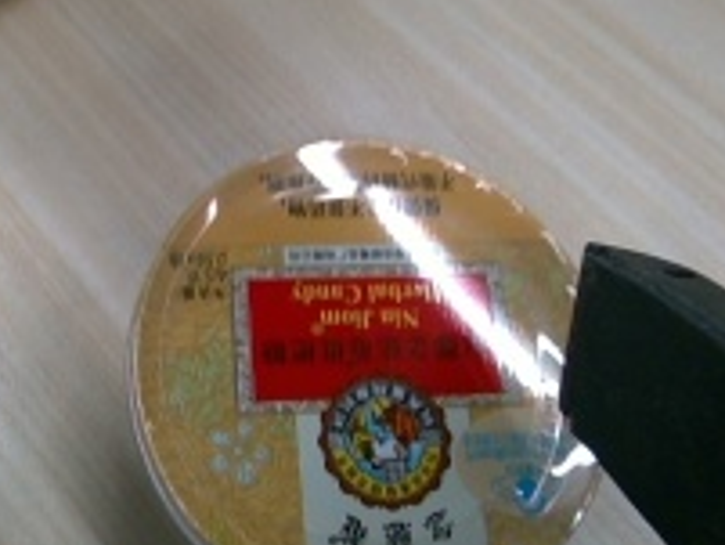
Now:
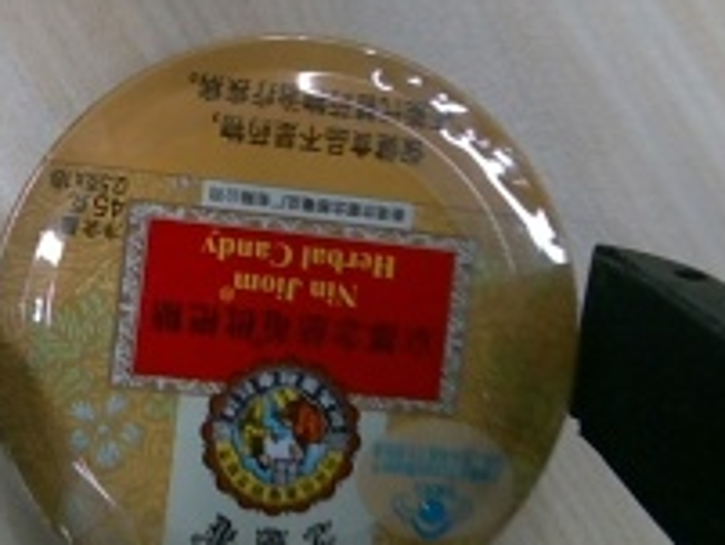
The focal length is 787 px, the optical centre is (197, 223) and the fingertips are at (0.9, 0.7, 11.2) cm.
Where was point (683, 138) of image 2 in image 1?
[640, 202]
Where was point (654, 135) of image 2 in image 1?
[617, 203]
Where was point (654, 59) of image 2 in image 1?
[596, 149]
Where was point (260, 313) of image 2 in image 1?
[346, 341]
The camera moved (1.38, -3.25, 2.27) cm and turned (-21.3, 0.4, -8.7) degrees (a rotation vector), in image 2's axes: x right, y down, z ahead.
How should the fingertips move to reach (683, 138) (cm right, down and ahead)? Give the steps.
In image 1: (640, 202)
Lens distortion: small
With the camera's turn undone = (640, 202) rotated by (21.3, -0.4, 8.7) degrees = (683, -31)
Shift in y = -31 - 138 = -169 px
Pixels from centre = -31 - 223 = -254 px
Depth = (focal length · move down - pixels from centre · move ahead) / shift = (787 · (-3.25) - (-254) · 2.27) / (-169) = (-2557.75 - (-576.58)) / (-169) = -1981.17 / (-169) = 11.7 cm
Right of the camera = (x - centre x) · depth / focal length = (683 - 197) · 11.7 / 787 = 7.2 cm
Down from the camera = (y - centre y) · depth / focal length = (138 - 223) · 11.7 / 787 = -1.3 cm
From the fingertips = (right, down, depth) - fingertips = (7.2, -1.3, 11.7) - (0.9, 0.7, 11.2) = (6.3, -2.0, 0.5) cm
Is that point where the fingertips would close? no
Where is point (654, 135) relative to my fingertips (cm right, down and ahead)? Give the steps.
In image 1: (617, 203)
Lens distortion: small
With the camera's turn undone = (617, 203) rotated by (21.3, -0.4, 8.7) degrees = (659, -34)
Shift in y = -34 - 135 = -169 px
Pixels from centre = -34 - 223 = -257 px
Depth = (focal length · move down - pixels from centre · move ahead) / shift = (787 · (-3.25) - (-257) · 2.27) / (-169) = (-2557.75 - (-583.39)) / (-169) = -1974.36 / (-169) = 11.7 cm
Right of the camera = (x - centre x) · depth / focal length = (654 - 197) · 11.7 / 787 = 6.8 cm
Down from the camera = (y - centre y) · depth / focal length = (135 - 223) · 11.7 / 787 = -1.3 cm
From the fingertips = (right, down, depth) - fingertips = (6.8, -1.3, 11.7) - (0.9, 0.7, 11.2) = (5.9, -2.0, 0.5) cm
Is that point where the fingertips would close? no
